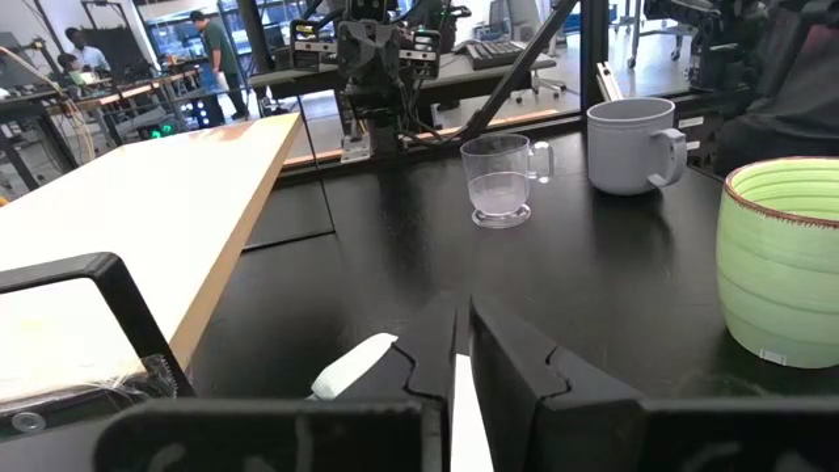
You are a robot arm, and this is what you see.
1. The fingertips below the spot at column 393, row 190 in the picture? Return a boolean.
True.
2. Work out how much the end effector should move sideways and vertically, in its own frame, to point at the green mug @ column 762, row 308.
17.9 cm right, then 6.0 cm down.
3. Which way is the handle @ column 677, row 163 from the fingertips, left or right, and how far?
23.8 cm right.
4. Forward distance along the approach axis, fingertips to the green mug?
11.1 cm.
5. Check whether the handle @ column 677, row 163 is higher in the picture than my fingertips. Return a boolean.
True.
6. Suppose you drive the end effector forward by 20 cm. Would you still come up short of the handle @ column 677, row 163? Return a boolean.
True
